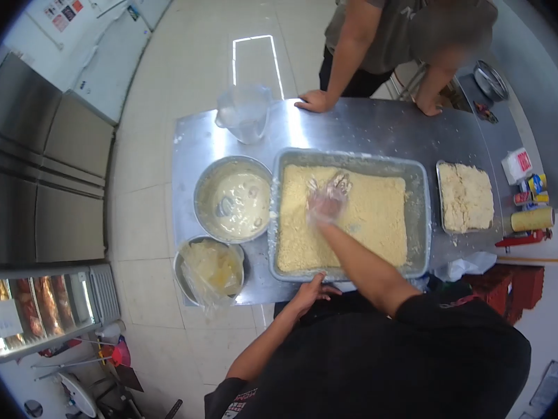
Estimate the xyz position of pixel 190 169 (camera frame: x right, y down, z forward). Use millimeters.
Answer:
(-309, -137, 689)

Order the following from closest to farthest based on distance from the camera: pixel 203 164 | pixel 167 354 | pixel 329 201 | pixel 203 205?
pixel 329 201
pixel 203 205
pixel 203 164
pixel 167 354

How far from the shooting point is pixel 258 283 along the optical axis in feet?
2.109

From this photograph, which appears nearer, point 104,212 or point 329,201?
point 329,201

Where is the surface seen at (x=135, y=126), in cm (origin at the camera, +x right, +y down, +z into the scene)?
(-140.0, -80.2, 161.4)

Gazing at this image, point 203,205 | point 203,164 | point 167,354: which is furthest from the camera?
point 167,354

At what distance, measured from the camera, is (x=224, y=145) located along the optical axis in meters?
0.707

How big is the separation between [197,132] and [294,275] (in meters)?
0.593

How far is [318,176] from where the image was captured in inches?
23.17

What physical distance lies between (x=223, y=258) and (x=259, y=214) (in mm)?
175

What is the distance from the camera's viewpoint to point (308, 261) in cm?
57.7

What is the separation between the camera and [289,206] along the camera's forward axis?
0.557 metres

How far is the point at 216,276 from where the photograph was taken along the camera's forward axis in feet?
1.927

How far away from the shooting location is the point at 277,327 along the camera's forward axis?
1.455 ft

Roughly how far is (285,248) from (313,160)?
24.8 centimetres

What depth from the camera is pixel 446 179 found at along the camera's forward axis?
62.9cm

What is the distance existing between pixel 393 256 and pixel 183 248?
633 millimetres

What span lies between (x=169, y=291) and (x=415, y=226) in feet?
5.593

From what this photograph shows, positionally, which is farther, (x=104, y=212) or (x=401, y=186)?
(x=104, y=212)

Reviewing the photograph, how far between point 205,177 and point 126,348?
221.7 cm

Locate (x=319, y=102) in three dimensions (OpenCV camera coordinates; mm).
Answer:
(141, -382, 689)

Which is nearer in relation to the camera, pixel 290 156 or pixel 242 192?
pixel 290 156

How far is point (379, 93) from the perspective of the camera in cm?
160.6
